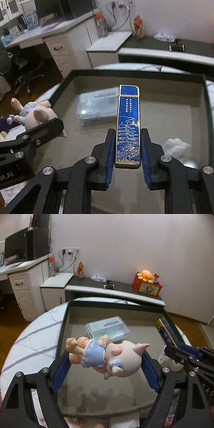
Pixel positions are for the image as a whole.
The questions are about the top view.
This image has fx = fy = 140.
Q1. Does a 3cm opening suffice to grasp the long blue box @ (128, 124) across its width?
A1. yes

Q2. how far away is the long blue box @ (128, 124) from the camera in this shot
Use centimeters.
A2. 11.4

